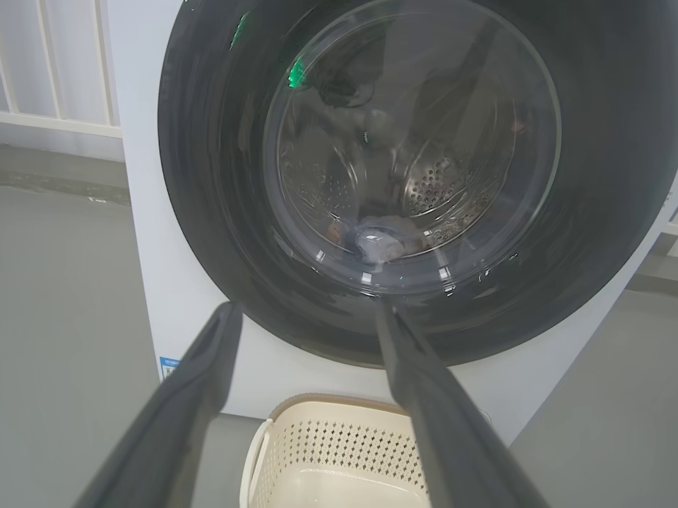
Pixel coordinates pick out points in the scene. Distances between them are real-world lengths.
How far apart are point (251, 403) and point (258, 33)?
1.794 feet

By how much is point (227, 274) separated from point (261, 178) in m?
0.13

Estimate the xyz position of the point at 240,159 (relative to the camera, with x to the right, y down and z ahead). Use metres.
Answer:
(-0.111, -0.106, 0.384)

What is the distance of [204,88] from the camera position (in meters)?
0.33

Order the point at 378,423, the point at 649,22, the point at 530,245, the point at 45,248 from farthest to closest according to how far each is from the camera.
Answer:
the point at 45,248
the point at 378,423
the point at 530,245
the point at 649,22

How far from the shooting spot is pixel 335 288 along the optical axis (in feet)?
1.45

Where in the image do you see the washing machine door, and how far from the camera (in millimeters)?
(219, 176), 381 millimeters

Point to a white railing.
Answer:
[8, 84]

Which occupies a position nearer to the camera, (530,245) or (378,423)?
(530,245)

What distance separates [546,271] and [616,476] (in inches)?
21.49

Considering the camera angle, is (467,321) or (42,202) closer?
(467,321)

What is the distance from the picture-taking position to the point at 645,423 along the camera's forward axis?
0.75 metres

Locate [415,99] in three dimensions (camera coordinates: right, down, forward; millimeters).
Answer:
(79, -159, 361)

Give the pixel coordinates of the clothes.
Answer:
[382,243]

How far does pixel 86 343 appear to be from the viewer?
642 millimetres

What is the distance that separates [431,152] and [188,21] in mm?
271

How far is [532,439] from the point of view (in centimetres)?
65.9

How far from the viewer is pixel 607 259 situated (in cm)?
36.4

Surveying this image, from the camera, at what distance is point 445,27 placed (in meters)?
0.32

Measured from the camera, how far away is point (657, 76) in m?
0.28
